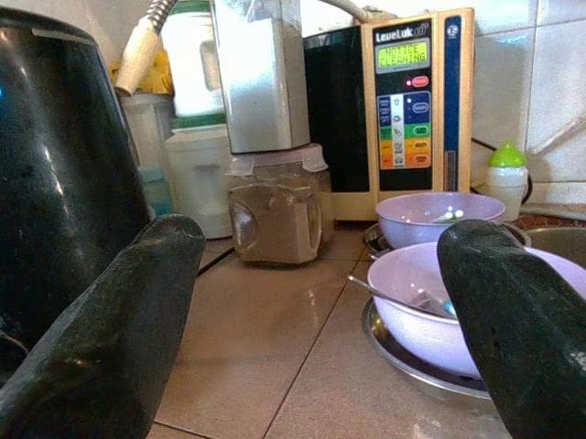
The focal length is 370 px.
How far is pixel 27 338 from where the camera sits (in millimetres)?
224

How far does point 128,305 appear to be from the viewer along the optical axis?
0.211 feet

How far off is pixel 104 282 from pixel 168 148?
1.822ft

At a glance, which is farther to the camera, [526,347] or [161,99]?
[161,99]

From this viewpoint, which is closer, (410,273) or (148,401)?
(148,401)

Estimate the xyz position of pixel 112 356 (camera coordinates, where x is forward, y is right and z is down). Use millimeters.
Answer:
(59, -29, 22)

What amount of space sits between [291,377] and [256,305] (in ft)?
0.40

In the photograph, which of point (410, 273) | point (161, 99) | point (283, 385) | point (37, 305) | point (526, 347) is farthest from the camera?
point (161, 99)

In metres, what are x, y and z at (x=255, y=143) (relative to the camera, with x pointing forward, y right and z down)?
(0.428, -0.046, -0.088)

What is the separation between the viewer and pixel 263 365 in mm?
300

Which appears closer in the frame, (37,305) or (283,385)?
(37,305)

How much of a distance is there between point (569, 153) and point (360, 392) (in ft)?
1.83

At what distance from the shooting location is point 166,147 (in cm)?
58.9

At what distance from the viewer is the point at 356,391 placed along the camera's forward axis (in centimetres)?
26.1

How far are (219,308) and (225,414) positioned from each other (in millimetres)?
148

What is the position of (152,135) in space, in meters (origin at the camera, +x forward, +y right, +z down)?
(0.717, -0.279, -0.162)

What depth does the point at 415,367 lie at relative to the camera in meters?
0.24

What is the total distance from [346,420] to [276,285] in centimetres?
20.5

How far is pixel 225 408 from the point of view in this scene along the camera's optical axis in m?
0.26

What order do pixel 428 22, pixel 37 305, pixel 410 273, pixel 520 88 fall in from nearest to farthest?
pixel 37 305 < pixel 410 273 < pixel 428 22 < pixel 520 88

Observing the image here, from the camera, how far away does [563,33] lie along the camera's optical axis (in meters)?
0.54

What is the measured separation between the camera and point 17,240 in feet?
0.70

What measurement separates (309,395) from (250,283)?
198 millimetres
